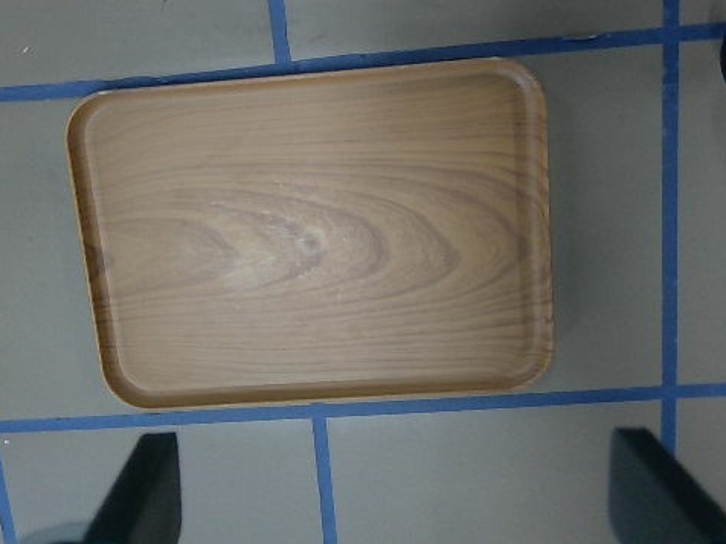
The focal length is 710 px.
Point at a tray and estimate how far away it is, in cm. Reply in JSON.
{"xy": [322, 236], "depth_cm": 47.1}
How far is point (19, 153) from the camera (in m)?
0.471
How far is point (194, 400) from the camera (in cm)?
49.9
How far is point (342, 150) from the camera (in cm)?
45.9
